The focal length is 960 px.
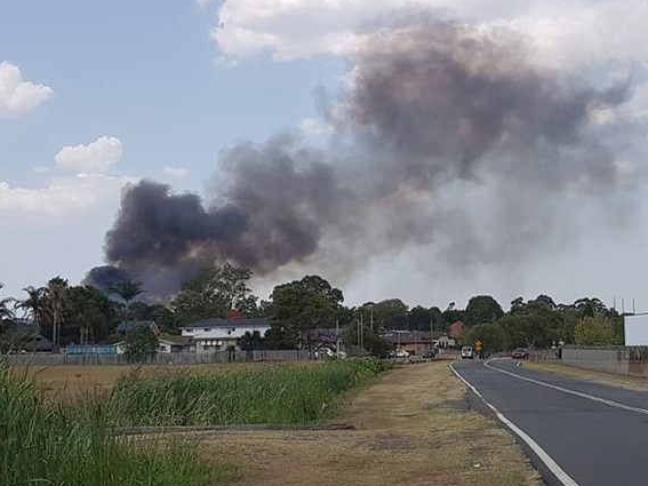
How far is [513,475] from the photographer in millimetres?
13189

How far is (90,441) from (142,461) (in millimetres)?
1300

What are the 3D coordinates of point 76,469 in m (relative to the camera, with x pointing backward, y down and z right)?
(-9.33, 2.20, -2.41)

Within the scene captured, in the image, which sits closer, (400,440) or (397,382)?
(400,440)

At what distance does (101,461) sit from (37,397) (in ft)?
3.30

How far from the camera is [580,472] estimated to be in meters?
13.2

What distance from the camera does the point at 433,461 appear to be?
1498 cm

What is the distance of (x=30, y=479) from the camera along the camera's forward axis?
25.8 ft

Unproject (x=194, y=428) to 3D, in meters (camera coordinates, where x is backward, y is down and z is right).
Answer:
(-20.35, 3.92, -2.74)

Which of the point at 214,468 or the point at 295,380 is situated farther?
the point at 295,380

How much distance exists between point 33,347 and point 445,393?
30.0m

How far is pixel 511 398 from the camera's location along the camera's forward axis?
3342 centimetres

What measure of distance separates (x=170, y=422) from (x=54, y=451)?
532 inches

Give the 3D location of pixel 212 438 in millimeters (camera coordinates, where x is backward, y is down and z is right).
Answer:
(-18309, 3725, -2134)

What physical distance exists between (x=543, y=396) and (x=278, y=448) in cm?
1977

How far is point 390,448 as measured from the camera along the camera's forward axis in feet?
55.6

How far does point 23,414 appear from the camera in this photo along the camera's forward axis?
868 cm

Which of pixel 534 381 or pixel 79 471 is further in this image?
pixel 534 381

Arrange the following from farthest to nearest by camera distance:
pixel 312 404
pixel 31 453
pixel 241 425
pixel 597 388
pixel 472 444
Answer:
pixel 597 388, pixel 312 404, pixel 241 425, pixel 472 444, pixel 31 453

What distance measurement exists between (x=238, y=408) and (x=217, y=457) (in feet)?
30.2

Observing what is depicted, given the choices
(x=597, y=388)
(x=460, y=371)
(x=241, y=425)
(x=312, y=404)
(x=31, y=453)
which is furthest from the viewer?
(x=460, y=371)

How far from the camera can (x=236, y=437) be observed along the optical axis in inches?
750

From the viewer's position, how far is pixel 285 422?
23.6 meters
